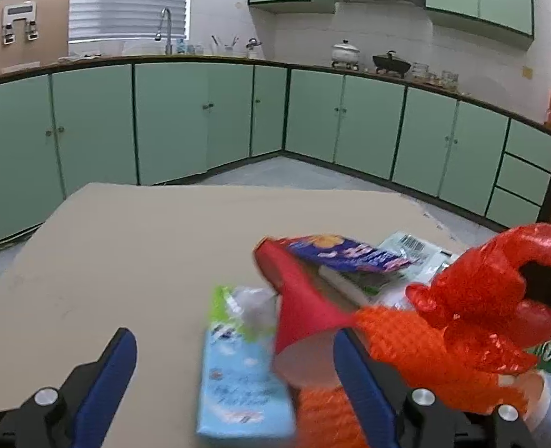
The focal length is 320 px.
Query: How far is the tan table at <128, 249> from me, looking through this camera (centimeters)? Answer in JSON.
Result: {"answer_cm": 32.6}
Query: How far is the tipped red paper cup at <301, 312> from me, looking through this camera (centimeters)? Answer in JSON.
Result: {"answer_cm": 16.0}
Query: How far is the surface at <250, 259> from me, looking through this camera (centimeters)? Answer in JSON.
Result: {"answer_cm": 33.2}
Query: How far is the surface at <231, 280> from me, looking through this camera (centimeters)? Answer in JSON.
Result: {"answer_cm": 29.7}
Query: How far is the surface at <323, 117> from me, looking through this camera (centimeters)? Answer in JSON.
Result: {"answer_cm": 240.7}
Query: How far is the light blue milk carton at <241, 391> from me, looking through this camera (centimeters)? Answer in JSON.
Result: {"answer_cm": 16.2}
